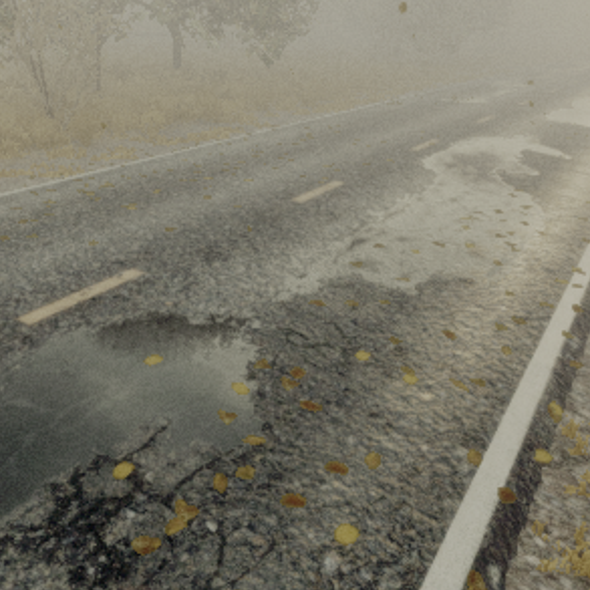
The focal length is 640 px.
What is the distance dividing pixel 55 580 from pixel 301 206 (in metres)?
6.72

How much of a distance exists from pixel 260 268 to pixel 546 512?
11.6ft

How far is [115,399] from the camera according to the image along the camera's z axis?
4351mm

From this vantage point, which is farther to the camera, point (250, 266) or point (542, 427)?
point (250, 266)

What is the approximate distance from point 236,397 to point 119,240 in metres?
3.32

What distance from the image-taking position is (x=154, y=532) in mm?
3380

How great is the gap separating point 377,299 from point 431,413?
6.06 feet

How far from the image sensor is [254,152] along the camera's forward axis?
1248 cm

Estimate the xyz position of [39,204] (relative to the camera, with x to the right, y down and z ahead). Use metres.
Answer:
(-3.53, -1.25, 8.36)

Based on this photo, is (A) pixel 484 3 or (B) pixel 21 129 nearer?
(B) pixel 21 129

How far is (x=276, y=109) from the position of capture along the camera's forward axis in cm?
1937

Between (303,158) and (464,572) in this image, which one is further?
(303,158)

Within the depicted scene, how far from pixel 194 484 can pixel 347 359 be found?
1.97 metres

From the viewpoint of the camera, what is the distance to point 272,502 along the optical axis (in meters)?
3.75

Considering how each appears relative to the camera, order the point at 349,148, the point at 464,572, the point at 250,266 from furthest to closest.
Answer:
the point at 349,148 → the point at 250,266 → the point at 464,572

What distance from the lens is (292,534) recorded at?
3565 millimetres

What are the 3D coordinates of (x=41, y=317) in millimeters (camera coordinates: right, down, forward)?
(-2195, 188, 5267)

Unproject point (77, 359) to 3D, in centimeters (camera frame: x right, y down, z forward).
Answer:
(-168, 49, 475)

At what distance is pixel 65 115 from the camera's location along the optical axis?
14.7m

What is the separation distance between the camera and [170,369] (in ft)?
15.7

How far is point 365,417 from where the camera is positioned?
15.3 ft

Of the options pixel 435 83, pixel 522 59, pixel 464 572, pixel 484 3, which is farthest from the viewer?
pixel 522 59

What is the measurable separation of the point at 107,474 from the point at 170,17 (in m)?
21.5
